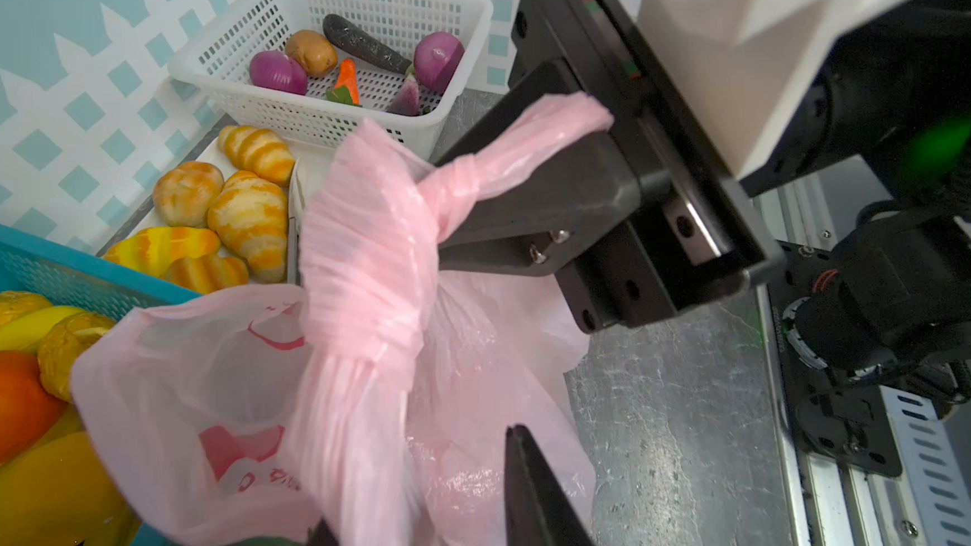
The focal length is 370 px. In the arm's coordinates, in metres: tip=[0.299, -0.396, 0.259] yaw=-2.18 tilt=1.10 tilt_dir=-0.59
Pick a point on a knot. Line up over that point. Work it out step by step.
Knot: pixel (370, 289)
Spot straight below the gripper: (457, 503)
Gap right in the image ≈ -0.012 m
Gap up in the image ≈ 0.019 m
Image right, in the arm's axes = (cos(yaw), sin(yaw)) = (cos(-2.18), sin(-2.18)) = (-0.572, -0.820)
Image up, in the arm's axes = (-sin(yaw), cos(yaw)) = (0.820, -0.572)
Move = gap right × image right + gap up × image up = -0.012 × (-0.572, -0.820) + 0.019 × (0.820, -0.572) = (0.022, -0.001) m
Target = tip + move = (0.299, -0.396) + (0.022, -0.001) = (0.321, -0.397) m
Length of the move = √(0.022² + (-0.001)²) = 0.022 m
Lined up to begin with (within 0.02 m)? 0.022 ≥ 0.02, so no
